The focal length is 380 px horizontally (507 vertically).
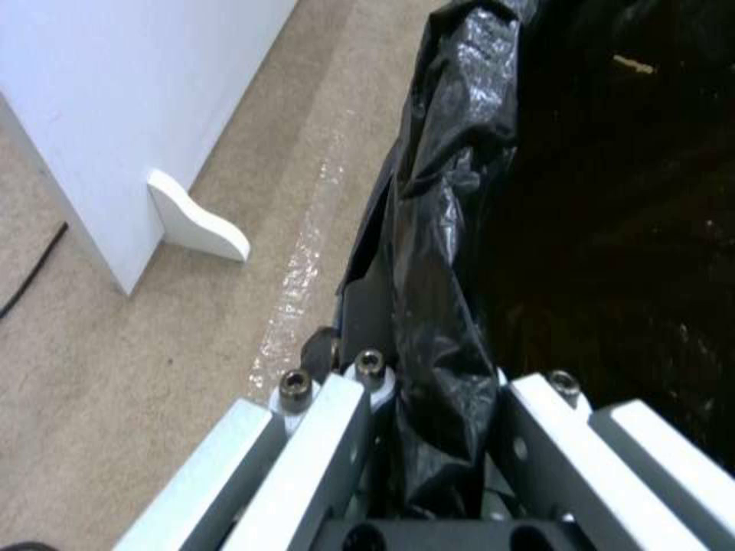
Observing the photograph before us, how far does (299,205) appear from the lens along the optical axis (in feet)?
2.236

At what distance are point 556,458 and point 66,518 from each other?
1.862 feet

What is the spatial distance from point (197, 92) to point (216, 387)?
372 millimetres

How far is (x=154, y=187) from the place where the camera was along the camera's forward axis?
543mm

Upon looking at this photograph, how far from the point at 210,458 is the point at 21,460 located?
576 mm

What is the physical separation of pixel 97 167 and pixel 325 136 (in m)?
0.416

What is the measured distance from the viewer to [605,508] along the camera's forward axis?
0.060 m

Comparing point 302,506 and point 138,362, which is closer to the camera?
point 302,506

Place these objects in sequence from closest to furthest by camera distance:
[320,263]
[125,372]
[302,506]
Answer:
[302,506] → [125,372] → [320,263]

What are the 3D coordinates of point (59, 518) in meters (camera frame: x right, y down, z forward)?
(-0.363, 0.217, 0.437)

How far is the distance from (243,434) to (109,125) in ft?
1.675

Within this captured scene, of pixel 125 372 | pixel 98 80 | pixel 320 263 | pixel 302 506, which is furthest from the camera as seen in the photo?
pixel 320 263

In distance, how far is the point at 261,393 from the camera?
1.709 feet

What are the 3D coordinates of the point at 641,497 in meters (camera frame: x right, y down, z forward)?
(0.046, 0.028, 0.061)

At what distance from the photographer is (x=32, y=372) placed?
50.9cm

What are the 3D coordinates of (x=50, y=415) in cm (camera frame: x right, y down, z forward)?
(-41.7, 13.9, 48.7)

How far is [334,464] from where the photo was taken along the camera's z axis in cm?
7.4

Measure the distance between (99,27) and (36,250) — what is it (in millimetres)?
338

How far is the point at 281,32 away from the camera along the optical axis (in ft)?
3.015

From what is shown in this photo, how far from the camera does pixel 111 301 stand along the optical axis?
56.6 centimetres

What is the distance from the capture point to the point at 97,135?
44.6 centimetres

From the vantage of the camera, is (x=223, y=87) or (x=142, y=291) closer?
(x=142, y=291)

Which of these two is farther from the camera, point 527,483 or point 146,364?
point 146,364
